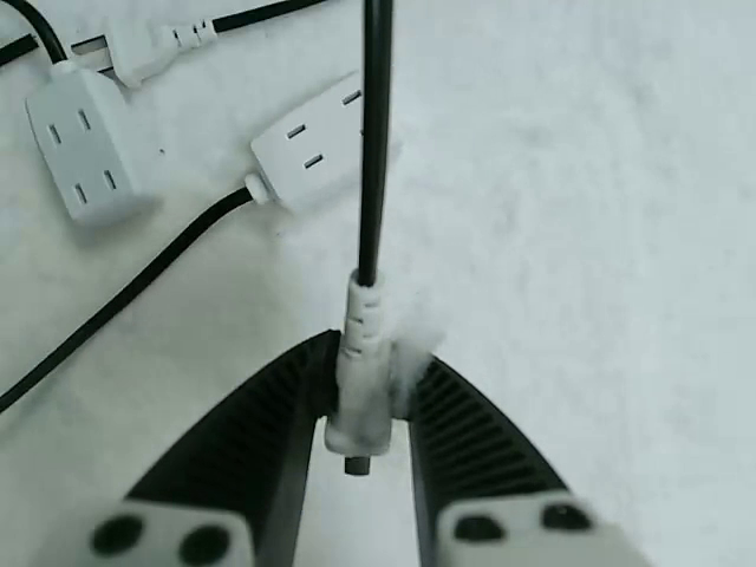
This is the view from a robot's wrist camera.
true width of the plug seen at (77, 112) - 3.0 cm
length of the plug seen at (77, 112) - 5.8 cm
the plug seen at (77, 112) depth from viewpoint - 18.0 cm
